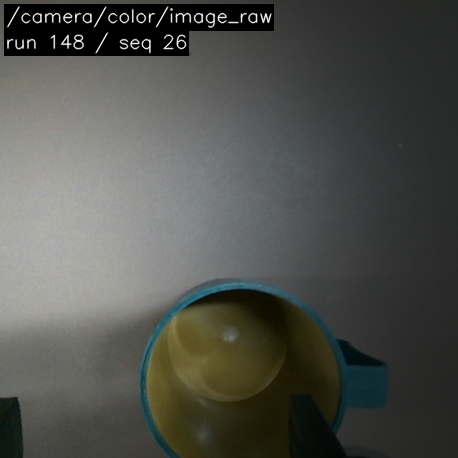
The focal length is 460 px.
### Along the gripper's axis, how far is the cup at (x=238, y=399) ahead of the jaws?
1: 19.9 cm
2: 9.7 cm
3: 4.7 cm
2

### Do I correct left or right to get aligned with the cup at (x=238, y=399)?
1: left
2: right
2

